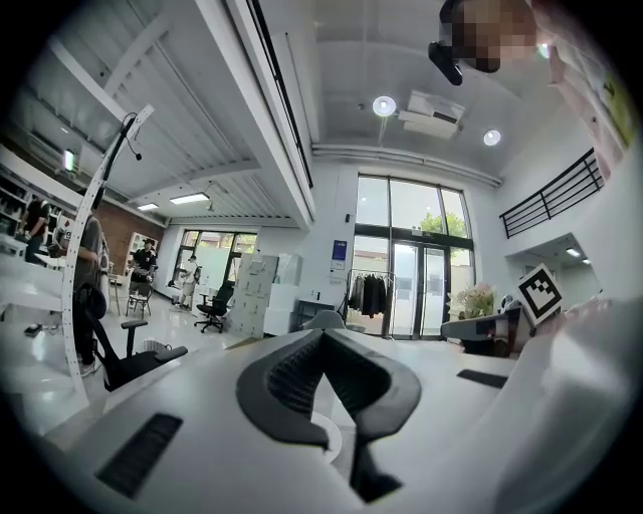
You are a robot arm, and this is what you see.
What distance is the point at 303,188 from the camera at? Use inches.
approximately 95.0 inches

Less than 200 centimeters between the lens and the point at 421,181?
no

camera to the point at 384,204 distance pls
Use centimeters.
approximately 375.2 centimeters

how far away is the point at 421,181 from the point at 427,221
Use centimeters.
approximately 134.5 centimeters

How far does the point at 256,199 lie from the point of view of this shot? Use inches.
approximately 112.7 inches

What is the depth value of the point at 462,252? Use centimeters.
approximately 324.0 centimeters

